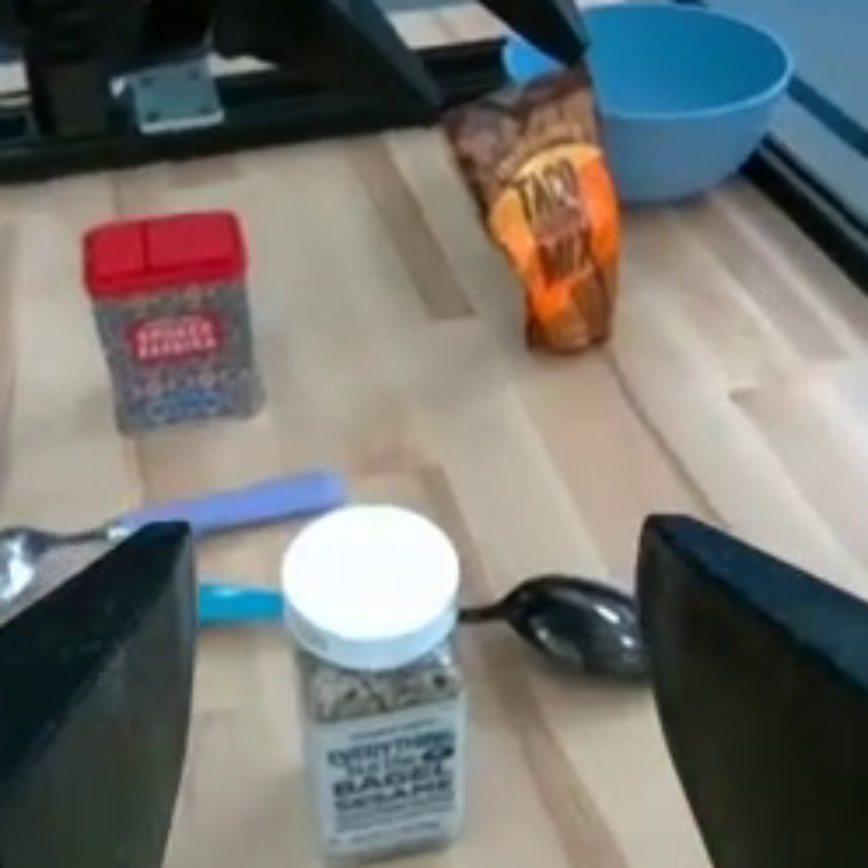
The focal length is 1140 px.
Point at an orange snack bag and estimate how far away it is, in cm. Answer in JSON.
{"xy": [547, 211], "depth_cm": 49.7}
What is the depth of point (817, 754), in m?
0.081
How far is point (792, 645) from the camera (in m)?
0.083
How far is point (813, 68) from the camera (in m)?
2.740
